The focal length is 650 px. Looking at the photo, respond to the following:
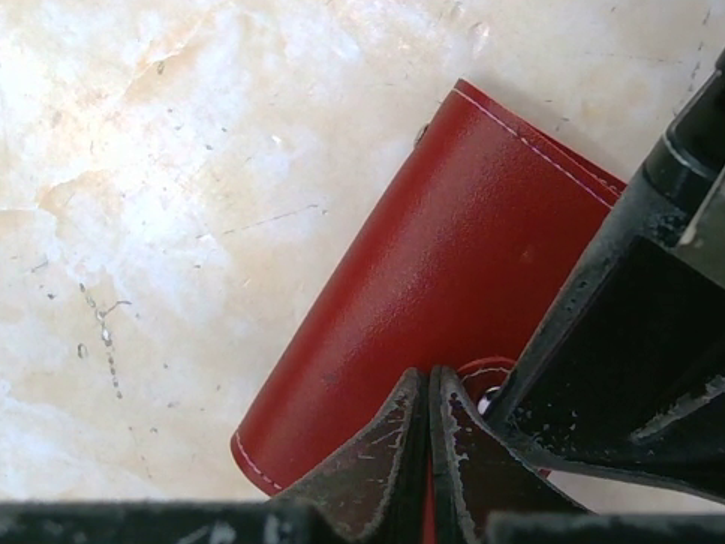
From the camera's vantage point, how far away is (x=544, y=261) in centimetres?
14.3

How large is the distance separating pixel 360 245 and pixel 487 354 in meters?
0.04

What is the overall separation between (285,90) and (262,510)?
14.0 centimetres

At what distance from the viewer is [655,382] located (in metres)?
0.09

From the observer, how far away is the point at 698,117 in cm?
7.1

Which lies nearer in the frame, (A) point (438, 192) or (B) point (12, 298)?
(A) point (438, 192)

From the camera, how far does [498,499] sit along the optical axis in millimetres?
76

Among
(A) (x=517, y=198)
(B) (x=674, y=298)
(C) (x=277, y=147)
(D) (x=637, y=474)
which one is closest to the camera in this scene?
(B) (x=674, y=298)

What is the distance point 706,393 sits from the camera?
8.3cm

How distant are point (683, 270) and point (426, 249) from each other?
72 millimetres

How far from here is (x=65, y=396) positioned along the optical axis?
7.27 inches

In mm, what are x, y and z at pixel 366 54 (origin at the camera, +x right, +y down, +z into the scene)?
(1, -52, 158)

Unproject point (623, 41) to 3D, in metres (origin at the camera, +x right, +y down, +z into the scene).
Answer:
(0.063, -0.056, 0.151)

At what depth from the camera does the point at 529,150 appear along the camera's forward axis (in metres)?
0.14

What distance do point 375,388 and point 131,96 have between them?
0.300 ft

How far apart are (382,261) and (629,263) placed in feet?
0.24

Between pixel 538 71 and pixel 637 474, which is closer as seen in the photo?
pixel 637 474

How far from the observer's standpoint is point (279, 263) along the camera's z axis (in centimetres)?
17.1

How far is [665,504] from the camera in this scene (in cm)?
17.6

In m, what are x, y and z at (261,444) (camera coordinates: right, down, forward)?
(-0.024, 0.041, 0.158)

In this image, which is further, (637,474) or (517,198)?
(517,198)

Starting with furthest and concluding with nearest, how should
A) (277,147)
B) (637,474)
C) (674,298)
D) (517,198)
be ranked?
(277,147) → (517,198) → (637,474) → (674,298)

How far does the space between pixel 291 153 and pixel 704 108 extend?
4.31 inches
